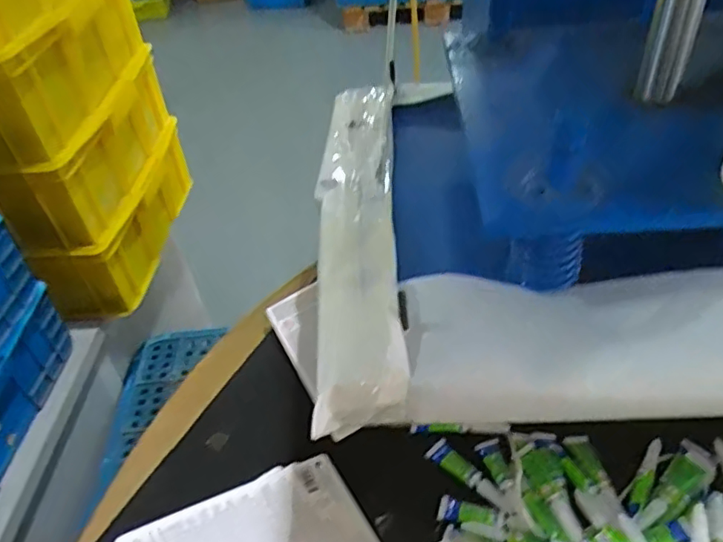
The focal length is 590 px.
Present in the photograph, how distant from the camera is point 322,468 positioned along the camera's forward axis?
1.611ft

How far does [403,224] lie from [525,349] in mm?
139

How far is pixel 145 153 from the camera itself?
3.151ft

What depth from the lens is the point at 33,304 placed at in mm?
790

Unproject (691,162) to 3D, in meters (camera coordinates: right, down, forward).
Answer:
(0.215, -0.071, 0.385)

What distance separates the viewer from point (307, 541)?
0.438 metres

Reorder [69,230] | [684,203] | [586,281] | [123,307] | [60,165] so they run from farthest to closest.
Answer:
[123,307] → [69,230] → [60,165] → [586,281] → [684,203]

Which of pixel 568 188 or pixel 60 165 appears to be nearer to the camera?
pixel 568 188

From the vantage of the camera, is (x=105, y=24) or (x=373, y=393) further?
(x=105, y=24)

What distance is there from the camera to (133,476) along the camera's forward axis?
520 millimetres

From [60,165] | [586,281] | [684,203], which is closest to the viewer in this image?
[684,203]

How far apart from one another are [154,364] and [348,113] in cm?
62.9

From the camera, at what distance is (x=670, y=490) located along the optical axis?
0.440 m

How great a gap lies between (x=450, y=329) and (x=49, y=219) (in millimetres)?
663

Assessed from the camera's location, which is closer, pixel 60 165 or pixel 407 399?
pixel 407 399

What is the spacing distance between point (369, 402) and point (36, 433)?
0.617 meters

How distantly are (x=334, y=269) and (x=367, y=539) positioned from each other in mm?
204

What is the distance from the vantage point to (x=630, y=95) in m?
0.447

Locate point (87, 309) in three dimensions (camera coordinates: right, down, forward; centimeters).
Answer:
(-41.6, 5.9, 90.1)

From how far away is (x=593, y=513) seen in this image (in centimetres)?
43.8

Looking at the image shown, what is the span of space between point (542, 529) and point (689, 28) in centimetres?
36.4

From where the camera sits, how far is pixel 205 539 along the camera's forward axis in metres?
0.430

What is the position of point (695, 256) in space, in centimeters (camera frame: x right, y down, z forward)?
(21.6, -0.9, 38.3)
